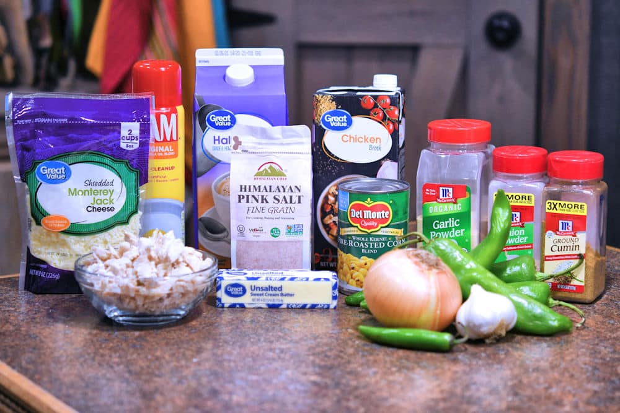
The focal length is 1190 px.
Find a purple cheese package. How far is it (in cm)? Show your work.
Position in the image: (75, 178)
Endpoints: (49, 291), (94, 95)
Span in the image = √((94 - 49)² + (291 - 95)²) = 201 px
Physical span ≈ 20.3 cm
Distance from the camera = focal length × physical span / span in the image = 1190 × 20.3 / 201 = 120.2 cm
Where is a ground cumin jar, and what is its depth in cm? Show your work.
Position in the image: (575, 225)
Endpoints: (574, 150), (575, 301)
Span in the image = √((575 - 574)² + (301 - 150)²) = 151 px
Physical span ≈ 14.7 cm
Distance from the camera = focal length × physical span / span in the image = 1190 × 14.7 / 151 = 115.8 cm
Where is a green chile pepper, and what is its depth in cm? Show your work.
Position in the image: (490, 283)
Endpoints: (410, 233), (570, 330)
Span in the image = √((570 - 410)² + (330 - 233)²) = 187 px
Physical span ≈ 17.4 cm
Distance from the camera = focal length × physical span / span in the image = 1190 × 17.4 / 187 = 110.7 cm
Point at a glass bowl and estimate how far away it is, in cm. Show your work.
Position in the image: (144, 293)
Endpoints: (82, 291), (208, 293)
Span in the image = √((208 - 82)² + (293 - 291)²) = 126 px
Physical span ≈ 11.6 cm
Distance from the camera = focal length × physical span / span in the image = 1190 × 11.6 / 126 = 109.6 cm
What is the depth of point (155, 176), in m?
1.224
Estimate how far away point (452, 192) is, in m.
1.191
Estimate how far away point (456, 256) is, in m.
1.122
